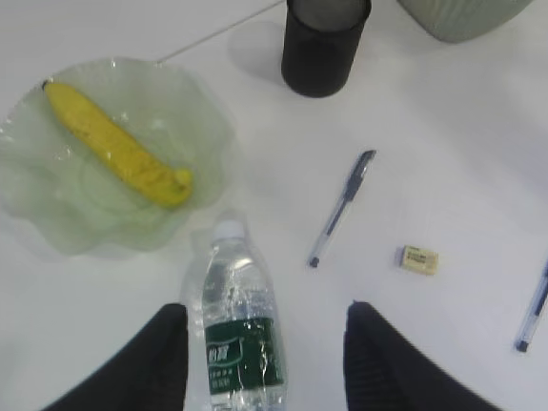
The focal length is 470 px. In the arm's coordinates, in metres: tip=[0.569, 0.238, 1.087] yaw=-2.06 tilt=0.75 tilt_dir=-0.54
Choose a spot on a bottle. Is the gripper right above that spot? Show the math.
Bottle: pixel (244, 355)
Spot straight below the gripper: (245, 378)
Offset right in the picture ≈ -0.001 m
Offset up in the picture ≈ 0.017 m
Picture right, in the arm's axes = (cos(yaw), sin(yaw)) = (cos(-2.06), sin(-2.06)) = (-0.470, -0.883)
Picture up, in the arm's axes = (-sin(yaw), cos(yaw)) = (0.883, -0.470)
Move = offset right × picture right + offset up × picture up = -0.001 × (-0.470, -0.883) + 0.017 × (0.883, -0.470) = (0.015, -0.007) m
Goal = tip + move = (0.569, 0.238) + (0.015, -0.007) = (0.584, 0.231) m
Length of the move = √(0.015² + (-0.007)²) = 0.017 m
Lined up (within 0.02 m)? 0.017 < 0.02, so yes
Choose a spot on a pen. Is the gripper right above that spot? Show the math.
Pen: pixel (356, 176)
Spot straight below the gripper: (245, 378)
Offset right in the picture ≈ 0.113 m
Offset up in the picture ≈ 0.204 m
Picture right, in the arm's axes = (cos(yaw), sin(yaw)) = (cos(-2.06), sin(-2.06)) = (-0.470, -0.883)
Picture up, in the arm's axes = (-sin(yaw), cos(yaw)) = (0.883, -0.470)
Move = offset right × picture right + offset up × picture up = 0.113 × (-0.470, -0.883) + 0.204 × (0.883, -0.470) = (0.127, -0.196) m
Goal = tip + move = (0.569, 0.238) + (0.127, -0.196) = (0.696, 0.042) m
Length of the move = √(0.127² + (-0.196)²) = 0.234 m
Lined up (within 0.02 m)? 0.234 ≥ 0.02, so no
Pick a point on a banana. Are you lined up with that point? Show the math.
Banana: pixel (164, 185)
Spot straight below the gripper: (245, 378)
Offset right in the picture ≈ -0.078 m
Offset up in the picture ≈ 0.166 m
Picture right, in the arm's axes = (cos(yaw), sin(yaw)) = (cos(-2.06), sin(-2.06)) = (-0.470, -0.883)
Picture up, in the arm's axes = (-sin(yaw), cos(yaw)) = (0.883, -0.470)
Move = offset right × picture right + offset up × picture up = -0.078 × (-0.470, -0.883) + 0.166 × (0.883, -0.470) = (0.183, -0.009) m
Goal = tip + move = (0.569, 0.238) + (0.183, -0.009) = (0.752, 0.229) m
Length of the move = √(0.183² + (-0.009)²) = 0.183 m
Lined up (within 0.02 m)? 0.183 ≥ 0.02, so no
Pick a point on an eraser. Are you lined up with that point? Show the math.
Eraser: pixel (420, 261)
Spot straight below the gripper: (245, 378)
Offset right in the picture ≈ 0.168 m
Offset up in the picture ≈ 0.111 m
Picture right, in the arm's axes = (cos(yaw), sin(yaw)) = (cos(-2.06), sin(-2.06)) = (-0.470, -0.883)
Picture up, in the arm's axes = (-sin(yaw), cos(yaw)) = (0.883, -0.470)
Move = offset right × picture right + offset up × picture up = 0.168 × (-0.470, -0.883) + 0.111 × (0.883, -0.470) = (0.019, -0.201) m
Goal = tip + move = (0.569, 0.238) + (0.019, -0.201) = (0.588, 0.037) m
Length of the move = √(0.019² + (-0.201)²) = 0.202 m
Lined up (within 0.02 m)? 0.202 ≥ 0.02, so no
